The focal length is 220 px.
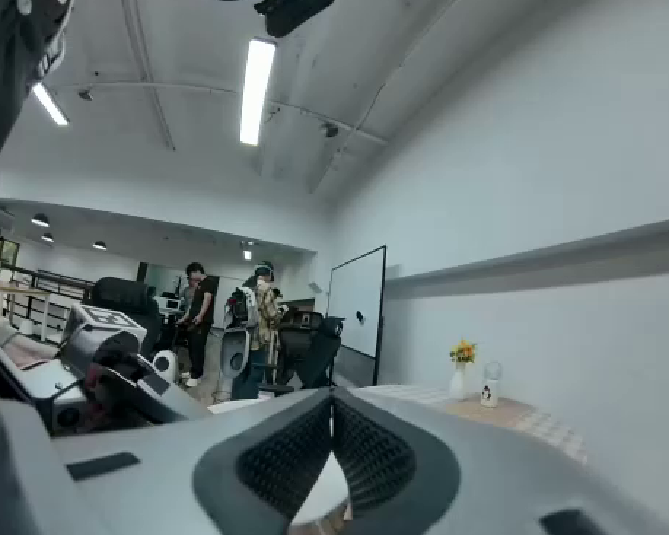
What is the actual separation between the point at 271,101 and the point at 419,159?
153.4cm

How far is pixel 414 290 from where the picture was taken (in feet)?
5.66

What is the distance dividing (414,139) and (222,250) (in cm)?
432.1

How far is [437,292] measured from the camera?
147.6 cm

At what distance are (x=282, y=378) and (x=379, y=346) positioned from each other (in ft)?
3.61

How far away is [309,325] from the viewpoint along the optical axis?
194.0 centimetres

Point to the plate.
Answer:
(321,490)

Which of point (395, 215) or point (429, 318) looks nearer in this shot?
point (429, 318)

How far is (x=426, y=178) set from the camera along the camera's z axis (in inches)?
62.01

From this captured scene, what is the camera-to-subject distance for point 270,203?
3575 mm

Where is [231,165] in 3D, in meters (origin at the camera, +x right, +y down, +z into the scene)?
(-1.741, -1.751, 3.372)

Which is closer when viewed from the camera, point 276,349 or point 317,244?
point 276,349

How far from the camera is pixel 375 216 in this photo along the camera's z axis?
7.635 ft

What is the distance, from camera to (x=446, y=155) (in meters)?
1.37

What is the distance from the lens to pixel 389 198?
81.45 inches

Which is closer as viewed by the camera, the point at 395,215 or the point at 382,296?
the point at 382,296

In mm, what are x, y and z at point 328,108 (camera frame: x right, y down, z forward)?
(-54, -1606, 1971)

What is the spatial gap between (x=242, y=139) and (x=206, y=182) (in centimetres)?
154.7
